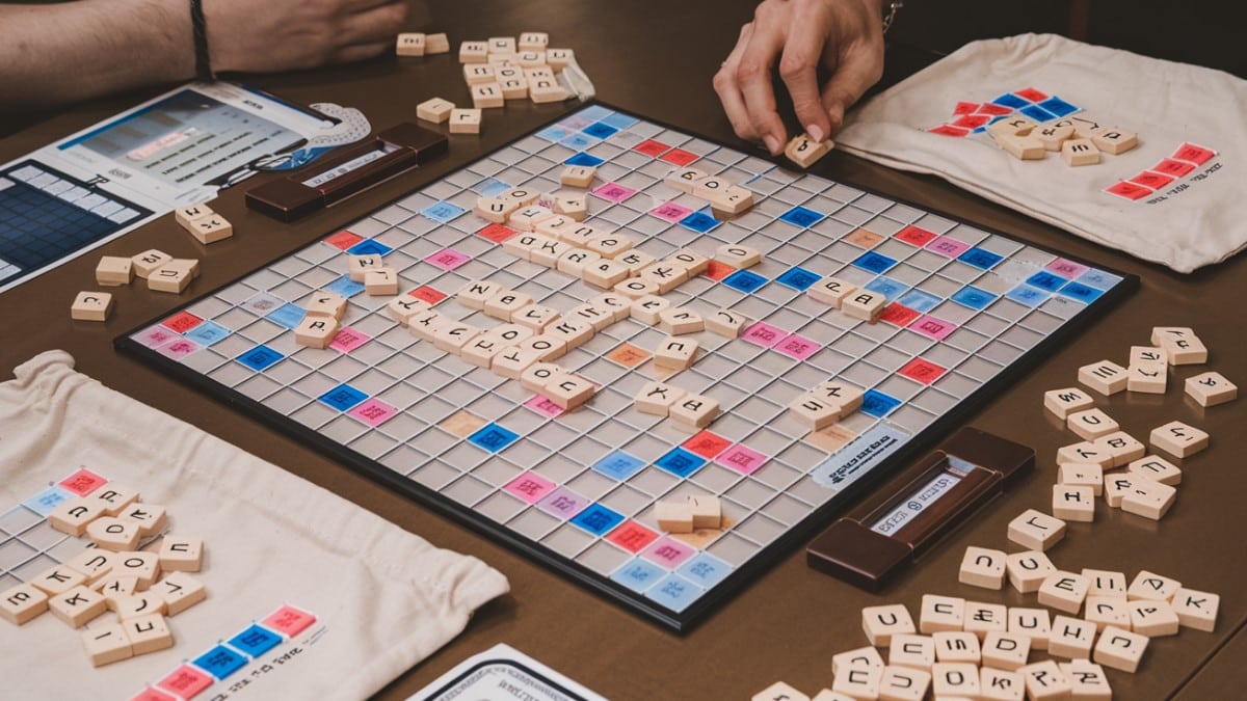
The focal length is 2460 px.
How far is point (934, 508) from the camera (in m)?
1.12
